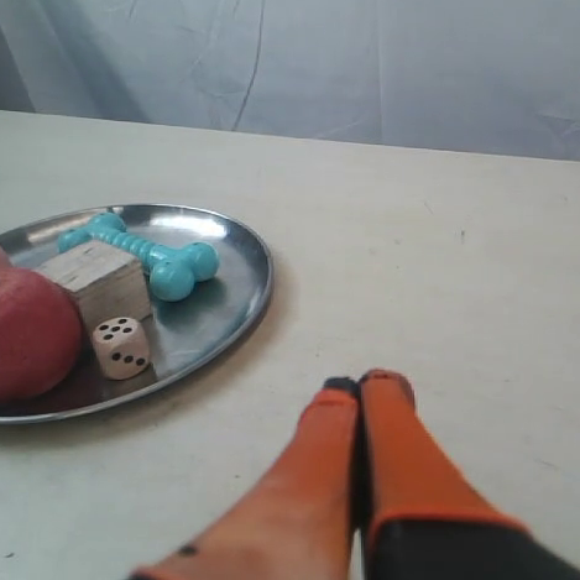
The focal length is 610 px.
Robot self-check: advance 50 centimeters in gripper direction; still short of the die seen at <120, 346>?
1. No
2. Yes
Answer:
1
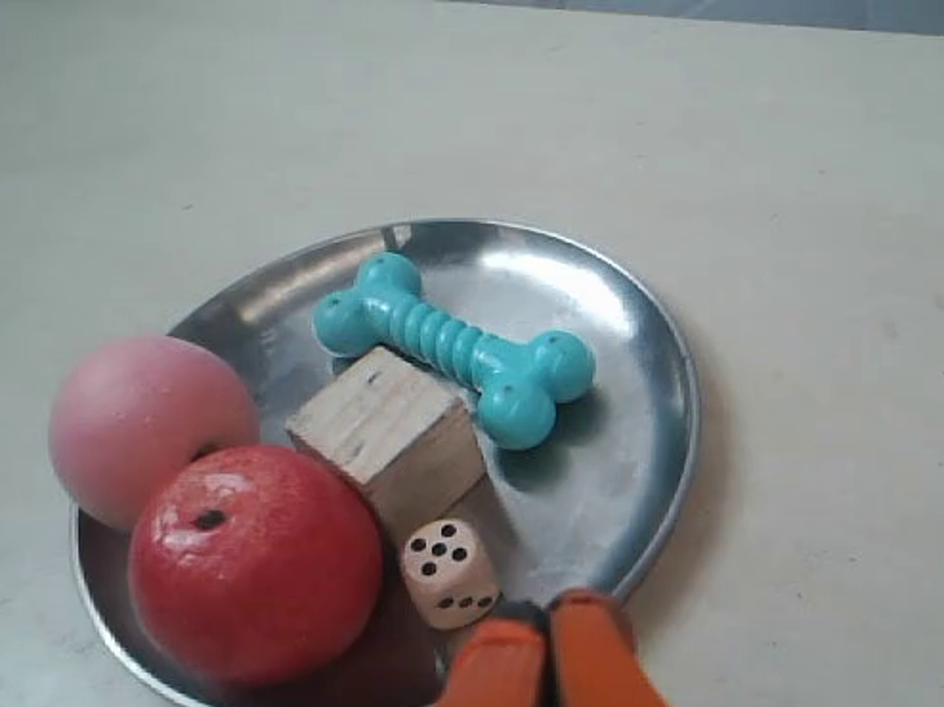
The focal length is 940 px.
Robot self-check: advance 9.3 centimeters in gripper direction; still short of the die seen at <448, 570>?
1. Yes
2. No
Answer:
1
